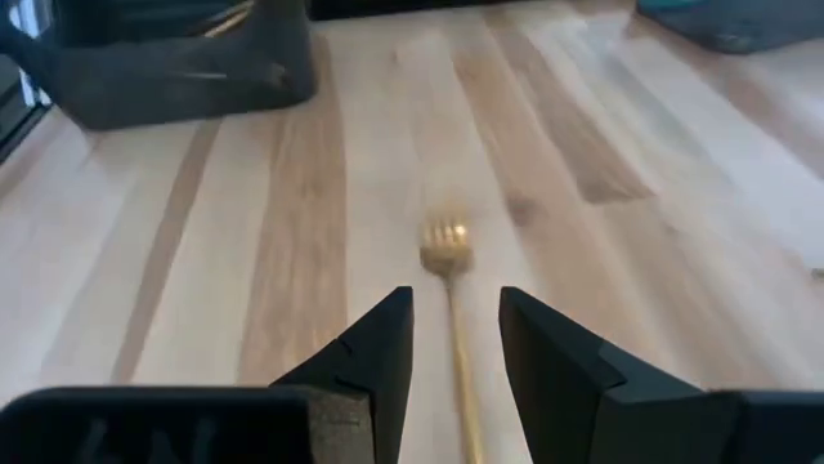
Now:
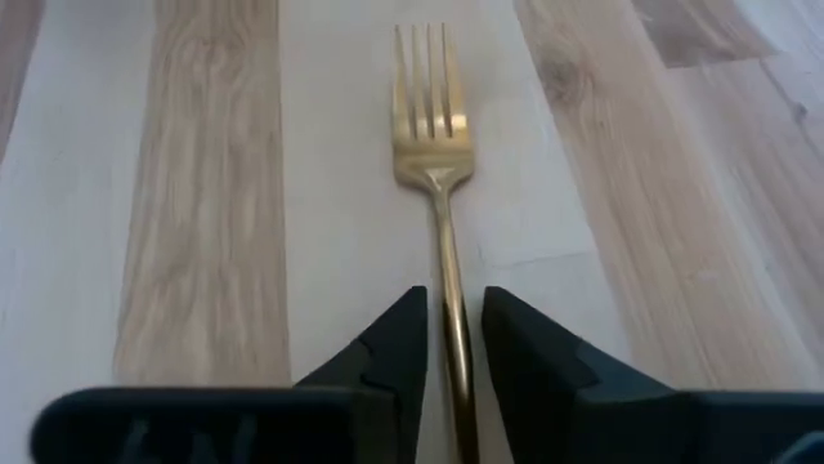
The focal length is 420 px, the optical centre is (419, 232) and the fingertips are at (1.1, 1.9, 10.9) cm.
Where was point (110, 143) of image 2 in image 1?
[241, 244]
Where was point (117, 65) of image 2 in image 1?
[247, 200]
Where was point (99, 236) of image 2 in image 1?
[234, 297]
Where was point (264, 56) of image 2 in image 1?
[336, 195]
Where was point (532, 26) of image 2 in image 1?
[504, 181]
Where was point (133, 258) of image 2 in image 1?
[253, 310]
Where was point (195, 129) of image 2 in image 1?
[292, 237]
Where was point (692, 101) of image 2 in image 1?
[603, 222]
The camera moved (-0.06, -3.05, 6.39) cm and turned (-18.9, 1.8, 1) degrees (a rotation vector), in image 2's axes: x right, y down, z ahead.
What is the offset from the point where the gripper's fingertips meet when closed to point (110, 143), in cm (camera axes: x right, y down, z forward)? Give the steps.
Same point in image 1: (241, 244)
Lens distortion: small
With the camera's turn undone = (241, 244) rotated by (18.9, -1.8, -1) degrees = (216, 104)
Disparity in x = 216 - 110 = 106 px
Pixels from centre = 216 - 419 = -203 px
Depth = (focal length × move right - pixels from centre × move ahead) / disparity = (420 × (-0.06) - (-203) × 6.39) / 106 = (-25.2 - (-1297.17)) / 106 = 1271.97 / 106 = 12.0 cm
Right of the camera ≈ -9.0 cm
Down from the camera ≈ -2.6 cm
Offset = (right, down, depth) - fingertips = (-9.0, -2.6, 12.0) - (1.1, 1.9, 10.9) = (-10.1, -4.5, 1.1) cm
Between the fingers? no
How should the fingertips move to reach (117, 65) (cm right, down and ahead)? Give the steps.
Same point in image 1: (247, 200)
Lens distortion: small
With the camera's turn undone = (247, 200) rotated by (18.9, -1.8, -1) degrees = (214, 53)
Disparity in x = 214 - 117 = 97 px
Pixels from centre = 214 - 419 = -205 px
Depth = (focal length × move right - pixels from centre × move ahead) / disparity = (420 × (-0.06) - (-205) × 6.39) / 97 = (-25.2 - (-1309.95)) / 97 = 1284.75 / 97 = 13.2 cm
Right of the camera ≈ -9.7 cm
Down from the camera ≈ -5.3 cm
Offset = (right, down, depth) - fingertips = (-9.7, -5.3, 13.2) - (1.1, 1.9, 10.9) = (-10.8, -7.2, 2.3) cm
Between the fingers? no
